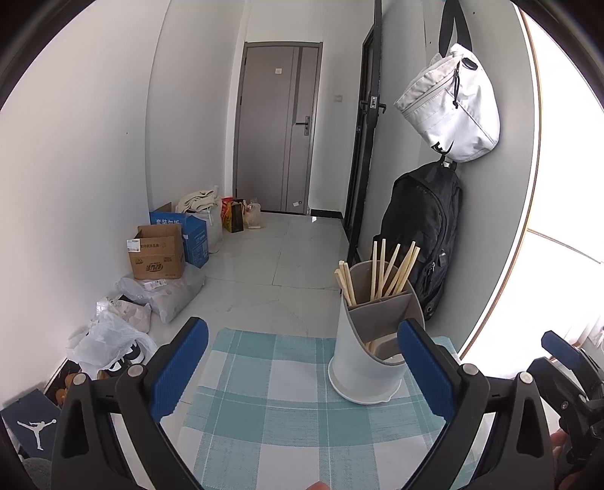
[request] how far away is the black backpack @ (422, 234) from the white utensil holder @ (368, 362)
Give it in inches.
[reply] 13.4
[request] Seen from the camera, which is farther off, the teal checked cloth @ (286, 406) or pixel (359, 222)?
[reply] pixel (359, 222)
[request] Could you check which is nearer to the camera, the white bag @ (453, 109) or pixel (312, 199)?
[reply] white bag @ (453, 109)
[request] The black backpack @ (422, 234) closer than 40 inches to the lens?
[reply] Yes.
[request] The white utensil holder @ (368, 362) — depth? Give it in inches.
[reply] 9.1
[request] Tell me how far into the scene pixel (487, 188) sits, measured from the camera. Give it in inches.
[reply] 14.4
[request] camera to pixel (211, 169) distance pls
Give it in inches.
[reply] 77.8
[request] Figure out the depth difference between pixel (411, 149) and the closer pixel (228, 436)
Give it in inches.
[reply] 22.5
